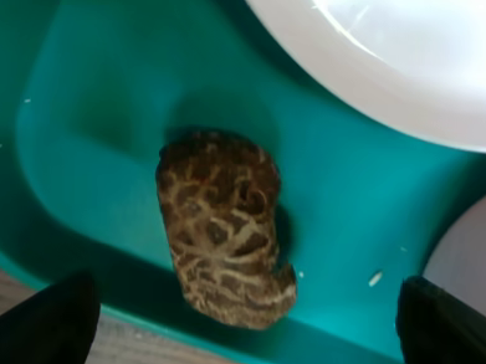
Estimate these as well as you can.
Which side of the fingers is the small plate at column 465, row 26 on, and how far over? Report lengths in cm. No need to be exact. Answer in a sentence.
Laterally, the small plate at column 465, row 26 lies away from the gripper tips by 6 cm right.
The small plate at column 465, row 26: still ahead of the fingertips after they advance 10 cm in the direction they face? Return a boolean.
False
